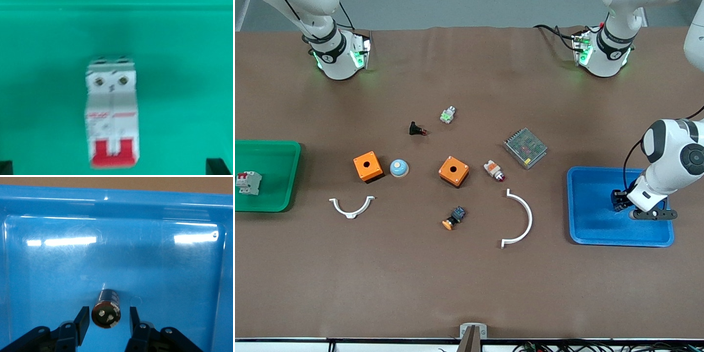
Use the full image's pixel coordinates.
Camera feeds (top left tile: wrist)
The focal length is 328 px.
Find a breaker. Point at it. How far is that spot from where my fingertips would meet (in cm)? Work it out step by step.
Where the fingertips would meet: pixel (109, 165), depth ~ 16.4 cm
Breaker: pixel (111, 113), depth ~ 23.1 cm
Ahead = object depth - fingertip depth = 23.1 - 16.4 = 6.7 cm
Right of the fingertips ~ -0.3 cm
Down from the fingertips ~ -1.2 cm
Total distance = sqrt(ahead**2 + right**2 + down**2) = sqrt(6.7**2 + (-0.3)**2 + (-1.2)**2) = 6.8 cm
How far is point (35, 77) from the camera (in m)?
0.28
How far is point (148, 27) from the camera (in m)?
0.27
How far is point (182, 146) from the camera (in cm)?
31.1
